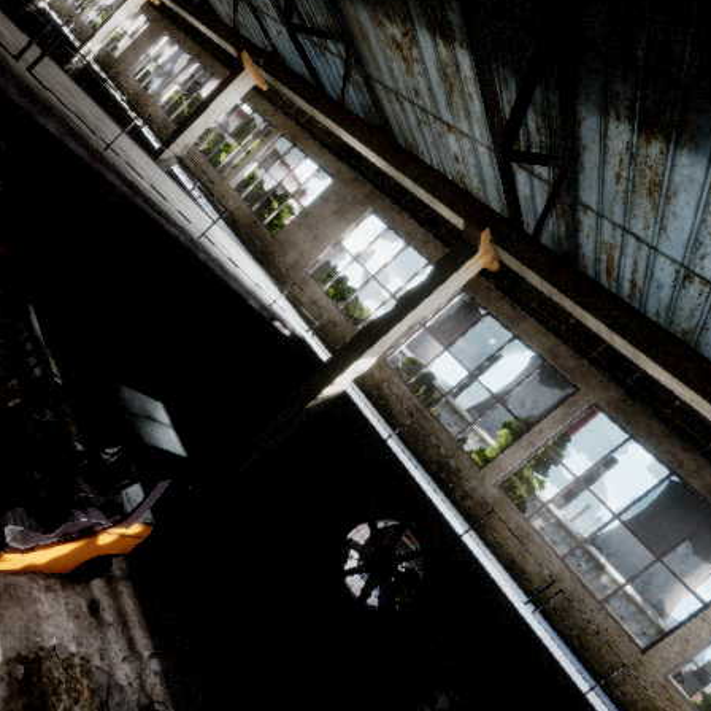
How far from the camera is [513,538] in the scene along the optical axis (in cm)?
993

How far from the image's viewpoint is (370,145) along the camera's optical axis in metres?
11.6

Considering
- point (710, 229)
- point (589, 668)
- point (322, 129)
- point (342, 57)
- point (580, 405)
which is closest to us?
point (710, 229)

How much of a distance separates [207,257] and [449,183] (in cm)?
495

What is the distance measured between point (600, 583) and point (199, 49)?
5002 cm

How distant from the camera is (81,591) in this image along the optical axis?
631 centimetres

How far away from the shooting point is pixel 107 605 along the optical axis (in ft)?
21.2

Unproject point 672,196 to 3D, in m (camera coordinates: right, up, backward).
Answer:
(4.49, 2.23, -7.72)

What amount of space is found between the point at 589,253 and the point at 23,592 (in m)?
11.2

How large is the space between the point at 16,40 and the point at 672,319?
11.9m

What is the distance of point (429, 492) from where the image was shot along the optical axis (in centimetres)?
880

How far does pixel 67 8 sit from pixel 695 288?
1540 inches

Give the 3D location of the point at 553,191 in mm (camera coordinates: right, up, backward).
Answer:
(3447, 2838, -9414)

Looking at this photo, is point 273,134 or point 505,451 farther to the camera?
point 273,134

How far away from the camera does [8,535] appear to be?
5285 millimetres

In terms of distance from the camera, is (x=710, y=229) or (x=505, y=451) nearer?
(x=710, y=229)

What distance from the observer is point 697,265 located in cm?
830

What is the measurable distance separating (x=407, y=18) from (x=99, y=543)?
1058 centimetres

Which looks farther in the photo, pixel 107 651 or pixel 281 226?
pixel 281 226

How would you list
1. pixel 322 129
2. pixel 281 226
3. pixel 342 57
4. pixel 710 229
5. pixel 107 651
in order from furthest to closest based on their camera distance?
1. pixel 281 226
2. pixel 322 129
3. pixel 342 57
4. pixel 710 229
5. pixel 107 651

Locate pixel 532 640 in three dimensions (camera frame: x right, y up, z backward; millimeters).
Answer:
(2511, -4085, -7081)

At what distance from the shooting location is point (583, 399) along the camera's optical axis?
415 inches

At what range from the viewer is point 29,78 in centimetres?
612
